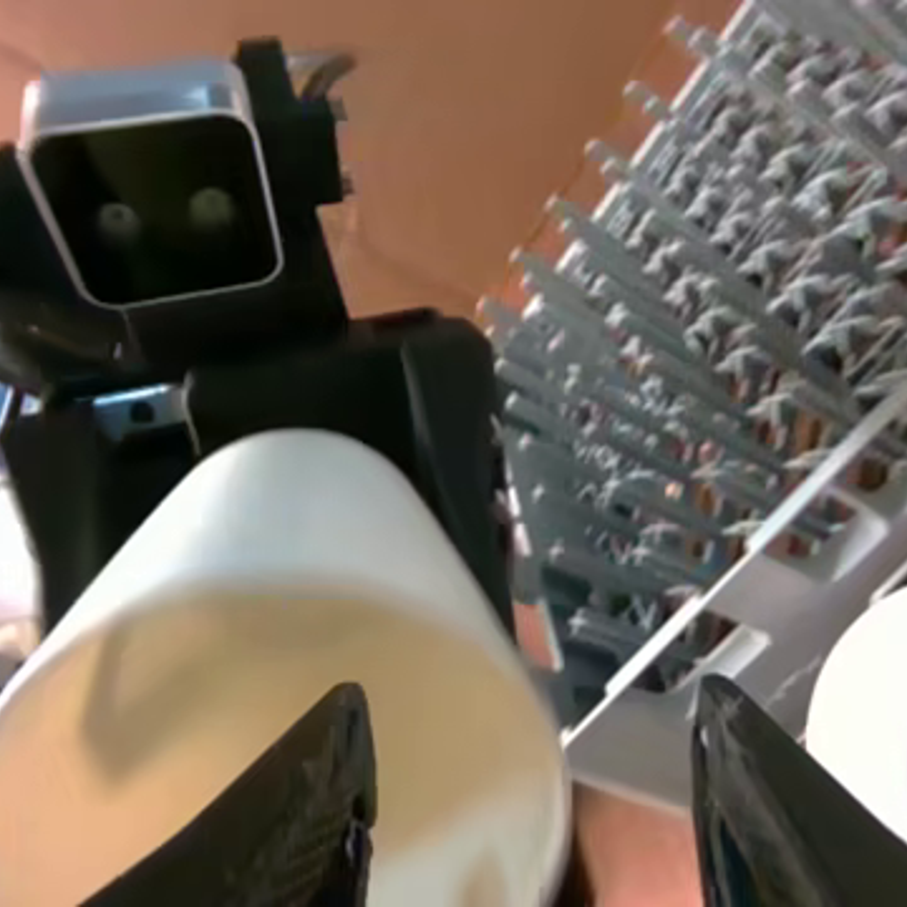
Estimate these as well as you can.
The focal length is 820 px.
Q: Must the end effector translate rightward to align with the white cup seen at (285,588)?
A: No.
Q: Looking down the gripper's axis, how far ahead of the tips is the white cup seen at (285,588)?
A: 1.6cm.
